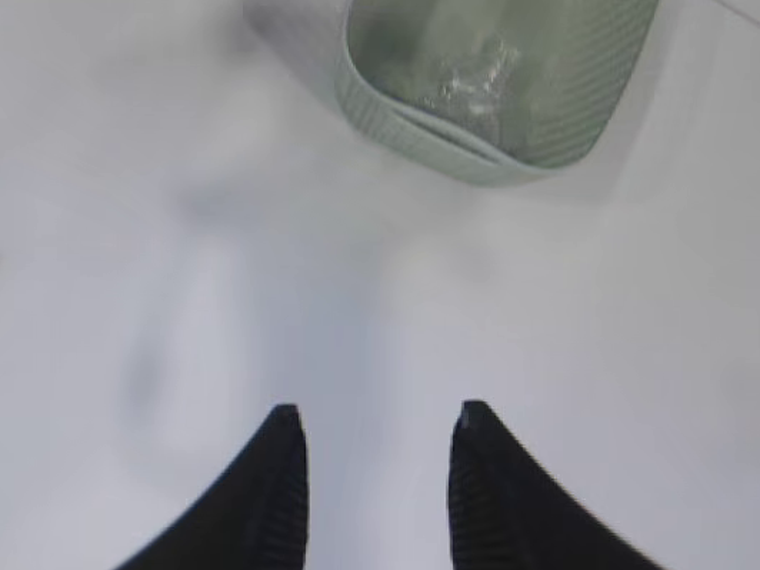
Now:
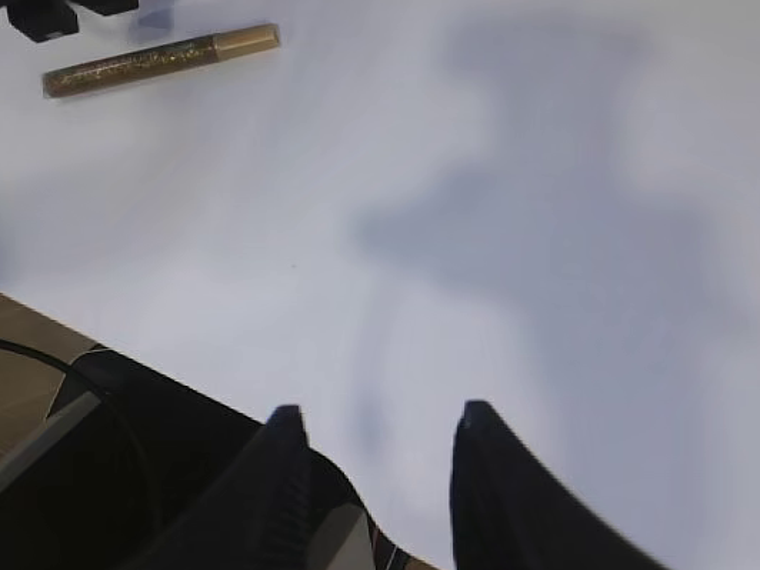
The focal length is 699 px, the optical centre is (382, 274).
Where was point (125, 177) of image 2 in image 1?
out of view
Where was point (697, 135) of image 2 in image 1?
[377, 363]
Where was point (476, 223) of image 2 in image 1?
[184, 447]
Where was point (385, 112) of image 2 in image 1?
[94, 338]
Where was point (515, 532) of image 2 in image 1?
on the gripper
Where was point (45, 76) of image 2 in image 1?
out of view
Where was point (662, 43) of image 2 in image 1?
[350, 283]
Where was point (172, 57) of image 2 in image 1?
out of view
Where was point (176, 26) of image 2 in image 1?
out of view
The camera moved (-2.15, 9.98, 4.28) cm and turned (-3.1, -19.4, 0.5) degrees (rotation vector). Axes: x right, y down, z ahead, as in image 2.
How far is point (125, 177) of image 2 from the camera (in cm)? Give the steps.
In image 1: out of view, so can't triangulate
Estimated depth: about 38.3 cm
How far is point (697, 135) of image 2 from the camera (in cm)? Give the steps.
In image 1: (377, 363)
Lens distortion: small
With the camera's turn undone = (377, 363) rotated by (3.1, 19.4, -0.5) degrees = (623, 327)
Shift in y = 327 - 135 = 192 px
Pixels from centre = 327 - 274 = 53 px
Depth = (focal length * move down - pixels from centre * move ahead) / shift = (699 * 9.98 - 53 * 4.28) / 192 = (6976.02 - 226.84) / 192 = 6749.18 / 192 = 35.2 cm
